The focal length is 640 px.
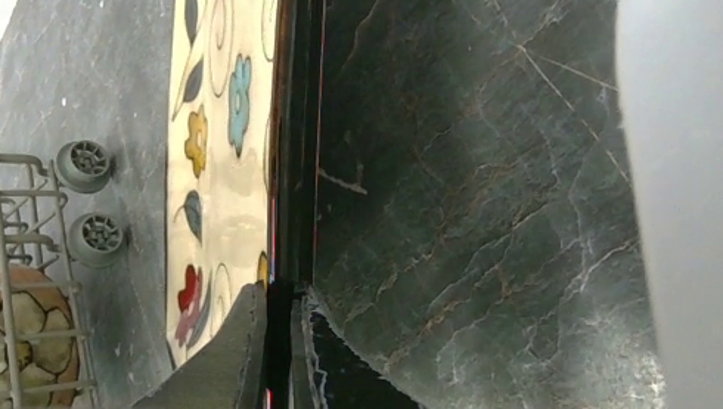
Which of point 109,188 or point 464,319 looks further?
point 109,188

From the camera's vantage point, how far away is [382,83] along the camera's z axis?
0.228 m

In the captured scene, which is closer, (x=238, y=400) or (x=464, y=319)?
(x=238, y=400)

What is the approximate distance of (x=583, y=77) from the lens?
0.576 feet

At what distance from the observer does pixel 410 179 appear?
219mm

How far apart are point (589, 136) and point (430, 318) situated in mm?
76

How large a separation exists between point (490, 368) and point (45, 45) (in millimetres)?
472

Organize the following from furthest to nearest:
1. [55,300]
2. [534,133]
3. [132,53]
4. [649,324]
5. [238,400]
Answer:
1. [132,53]
2. [55,300]
3. [534,133]
4. [649,324]
5. [238,400]

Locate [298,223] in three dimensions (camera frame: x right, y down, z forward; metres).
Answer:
(-0.015, 0.004, 0.145)

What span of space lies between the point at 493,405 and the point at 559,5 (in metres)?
0.116

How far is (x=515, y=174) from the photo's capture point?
190 millimetres

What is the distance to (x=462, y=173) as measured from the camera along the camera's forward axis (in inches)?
8.01

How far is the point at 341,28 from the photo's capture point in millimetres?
244

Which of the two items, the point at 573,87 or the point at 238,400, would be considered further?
the point at 573,87

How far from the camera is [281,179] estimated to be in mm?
144

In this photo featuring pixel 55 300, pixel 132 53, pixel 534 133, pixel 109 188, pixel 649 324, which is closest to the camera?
pixel 649 324

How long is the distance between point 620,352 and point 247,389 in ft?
0.381

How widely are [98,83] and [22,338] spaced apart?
184 mm

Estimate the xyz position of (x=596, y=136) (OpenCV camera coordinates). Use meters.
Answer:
(0.060, -0.017, 0.173)

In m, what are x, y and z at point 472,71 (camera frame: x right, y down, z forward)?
(0.033, -0.040, 0.201)

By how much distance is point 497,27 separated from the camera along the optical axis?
0.638 ft

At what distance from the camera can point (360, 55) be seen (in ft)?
0.774
